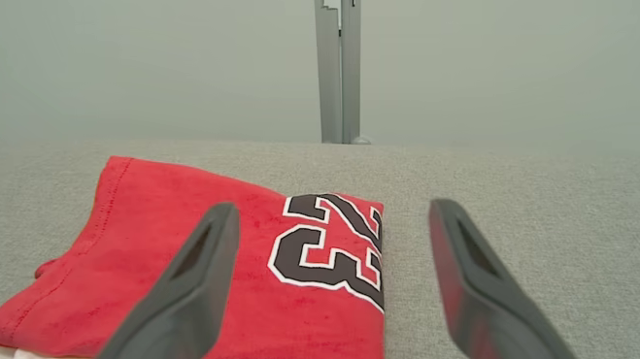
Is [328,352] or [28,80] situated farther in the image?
[28,80]

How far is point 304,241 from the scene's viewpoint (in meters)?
0.284

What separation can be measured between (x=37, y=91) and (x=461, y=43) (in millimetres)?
791

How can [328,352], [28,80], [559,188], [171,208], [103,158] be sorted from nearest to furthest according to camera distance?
1. [328,352]
2. [171,208]
3. [559,188]
4. [103,158]
5. [28,80]

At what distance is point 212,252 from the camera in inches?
3.62

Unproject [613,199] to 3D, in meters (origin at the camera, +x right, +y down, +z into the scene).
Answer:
(0.242, 0.017, 0.395)

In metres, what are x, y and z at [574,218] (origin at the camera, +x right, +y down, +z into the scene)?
(0.196, 0.030, 0.370)

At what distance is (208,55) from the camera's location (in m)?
0.833

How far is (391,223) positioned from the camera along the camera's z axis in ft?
1.204

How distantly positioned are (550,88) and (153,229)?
27.27 inches

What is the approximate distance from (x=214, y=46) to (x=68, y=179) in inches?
17.04

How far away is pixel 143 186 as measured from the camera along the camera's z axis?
0.336 meters

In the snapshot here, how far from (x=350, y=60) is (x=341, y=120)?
108mm

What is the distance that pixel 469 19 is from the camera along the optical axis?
0.748 meters

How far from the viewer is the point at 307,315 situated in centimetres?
24.5

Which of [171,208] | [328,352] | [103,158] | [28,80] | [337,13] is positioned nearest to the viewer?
[328,352]

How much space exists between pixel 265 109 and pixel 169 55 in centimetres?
19.3

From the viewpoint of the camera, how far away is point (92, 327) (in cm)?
25.3

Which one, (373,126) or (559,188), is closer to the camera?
(559,188)

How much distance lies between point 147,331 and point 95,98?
94.0 centimetres

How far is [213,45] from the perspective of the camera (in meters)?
0.823

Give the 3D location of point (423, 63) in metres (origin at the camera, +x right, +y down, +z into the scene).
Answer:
(0.171, -0.191, 0.791)

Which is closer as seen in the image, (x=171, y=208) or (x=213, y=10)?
(x=171, y=208)
